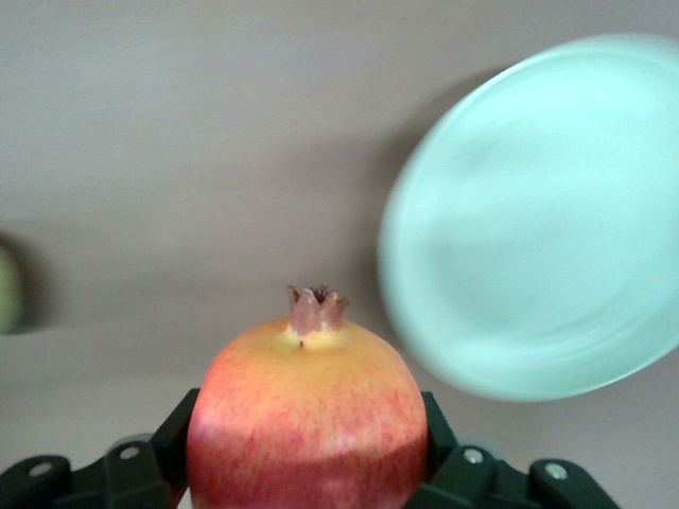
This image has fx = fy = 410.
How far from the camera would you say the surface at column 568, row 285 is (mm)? 278 millimetres
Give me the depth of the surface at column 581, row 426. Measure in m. 0.319 metres
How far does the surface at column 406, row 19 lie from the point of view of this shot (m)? 0.230 metres
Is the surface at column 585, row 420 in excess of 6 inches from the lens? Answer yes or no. yes
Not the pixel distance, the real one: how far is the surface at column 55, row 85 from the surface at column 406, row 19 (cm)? 20.4 centimetres
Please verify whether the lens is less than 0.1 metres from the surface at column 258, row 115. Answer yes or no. no
